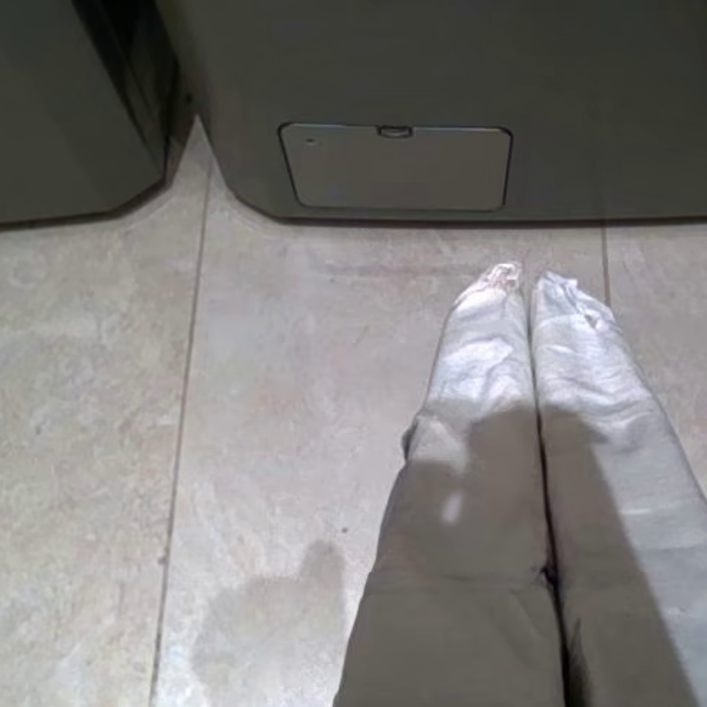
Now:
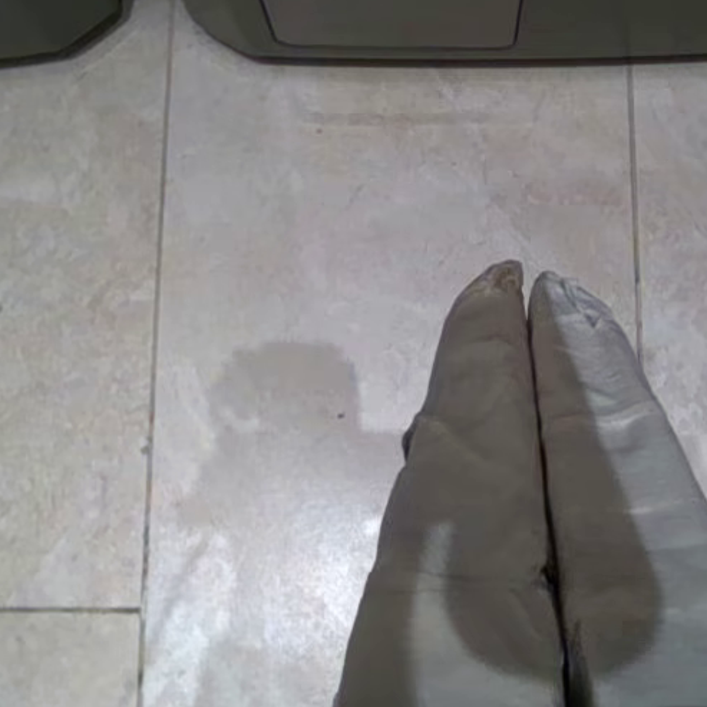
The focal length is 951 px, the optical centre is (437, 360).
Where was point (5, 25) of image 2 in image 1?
[67, 186]
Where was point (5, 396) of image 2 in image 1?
[36, 509]
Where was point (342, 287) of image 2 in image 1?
[349, 414]
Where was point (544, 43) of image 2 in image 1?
[528, 206]
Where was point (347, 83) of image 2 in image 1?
[358, 241]
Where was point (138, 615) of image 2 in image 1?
out of view
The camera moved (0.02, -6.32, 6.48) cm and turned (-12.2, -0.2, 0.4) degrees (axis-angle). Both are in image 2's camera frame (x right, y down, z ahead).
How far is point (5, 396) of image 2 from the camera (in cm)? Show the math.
In image 1: (36, 509)
Lens distortion: small
With the camera's turn undone = (36, 509) rotated by (12.2, 0.2, -0.4) degrees = (45, 308)
Disparity in y = 308 - 396 = -88 px
Pixels from centre = 308 - 360 = -52 px
Depth = (focal length · move down - pixels from centre · move ahead) / disparity = (951 · (-6.32) - (-52) · 6.48) / (-88) = (-6010.32 - (-336.96)) / (-88) = -5673.36 / (-88) = 64.5 cm
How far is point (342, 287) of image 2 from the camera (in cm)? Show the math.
In image 1: (349, 414)
Lens distortion: small
With the camera's turn undone = (349, 414) rotated by (12.2, 0.2, -0.4) degrees = (351, 211)
Disparity in y = 211 - 287 = -76 px
Pixels from centre = 211 - 360 = -149 px
Depth = (focal length · move down - pixels from centre · move ahead) / disparity = (951 · (-6.32) - (-149) · 6.48) / (-76) = (-6010.32 - (-965.52)) / (-76) = -5044.8 / (-76) = 66.4 cm
